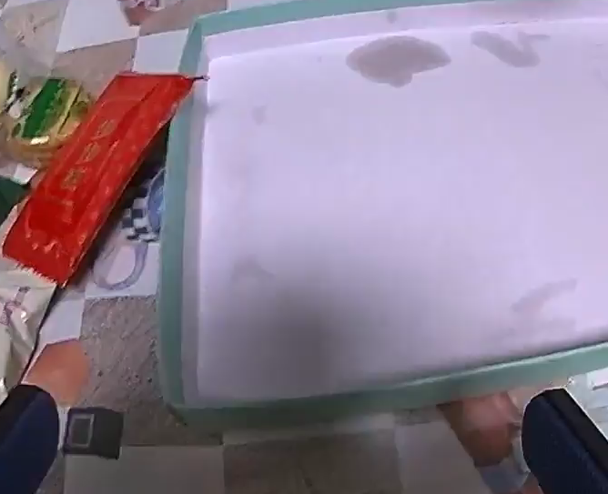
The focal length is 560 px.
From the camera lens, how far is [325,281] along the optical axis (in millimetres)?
226

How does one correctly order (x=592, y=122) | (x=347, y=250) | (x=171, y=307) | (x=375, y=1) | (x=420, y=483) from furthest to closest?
1. (x=375, y=1)
2. (x=592, y=122)
3. (x=347, y=250)
4. (x=171, y=307)
5. (x=420, y=483)

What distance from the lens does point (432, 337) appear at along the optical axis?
0.21 metres

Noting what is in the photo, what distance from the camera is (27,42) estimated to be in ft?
1.16

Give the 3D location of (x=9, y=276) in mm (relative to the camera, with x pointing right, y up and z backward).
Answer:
(-134, -14, -230)

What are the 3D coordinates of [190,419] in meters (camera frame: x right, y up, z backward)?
(-0.038, -0.059, -0.183)

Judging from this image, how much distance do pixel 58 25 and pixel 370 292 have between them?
0.996 feet

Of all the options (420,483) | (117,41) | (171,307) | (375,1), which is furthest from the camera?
(117,41)

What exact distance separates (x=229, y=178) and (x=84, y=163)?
7.0 centimetres

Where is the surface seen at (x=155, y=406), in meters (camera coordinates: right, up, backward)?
(-0.056, -0.061, -0.203)

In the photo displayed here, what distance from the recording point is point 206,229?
0.25 m

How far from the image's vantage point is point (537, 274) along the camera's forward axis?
0.21m

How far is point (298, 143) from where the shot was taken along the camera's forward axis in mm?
273

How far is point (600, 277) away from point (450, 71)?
0.473 ft

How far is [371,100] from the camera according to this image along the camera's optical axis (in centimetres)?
28.6

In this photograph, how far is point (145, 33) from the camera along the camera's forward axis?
34.8 centimetres

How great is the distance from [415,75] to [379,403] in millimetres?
186

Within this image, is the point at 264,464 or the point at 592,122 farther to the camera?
the point at 592,122

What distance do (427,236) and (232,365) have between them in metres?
0.10

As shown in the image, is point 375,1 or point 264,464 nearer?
point 264,464

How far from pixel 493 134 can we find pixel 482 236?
0.06 metres

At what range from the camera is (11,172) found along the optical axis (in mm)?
283

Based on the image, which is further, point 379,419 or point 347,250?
point 347,250
